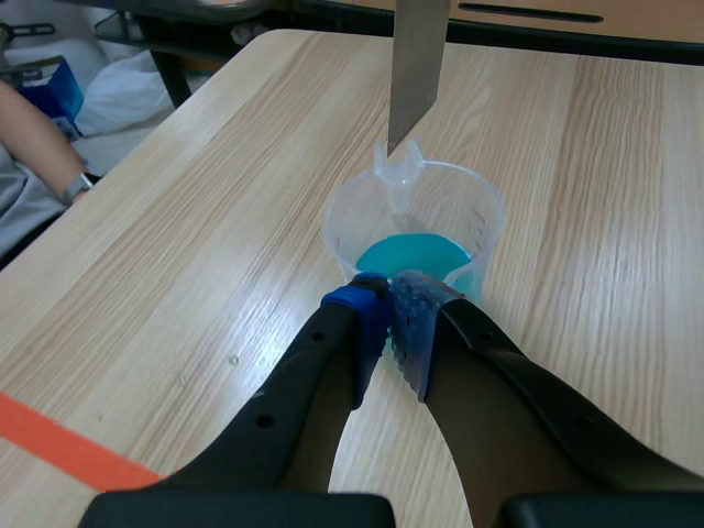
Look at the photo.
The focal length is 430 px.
From where this photo was taken, how far away is the spot at x=172, y=66?
(A) 127.4 centimeters
(B) 1328.3 centimeters
(C) 278.3 centimeters
(D) 608.1 centimeters
A
Which is at a greater distance from the camera, the spot at x=550, y=22 or the spot at x=640, y=217?
(A) the spot at x=640, y=217
(B) the spot at x=550, y=22
B
Tell me if the spot at x=468, y=442 is beyond 21 centimeters from the camera.
(A) No
(B) Yes
A
Check: the spot at x=541, y=397 nearer than 9.5 centimeters to camera?
(A) No
(B) Yes
B
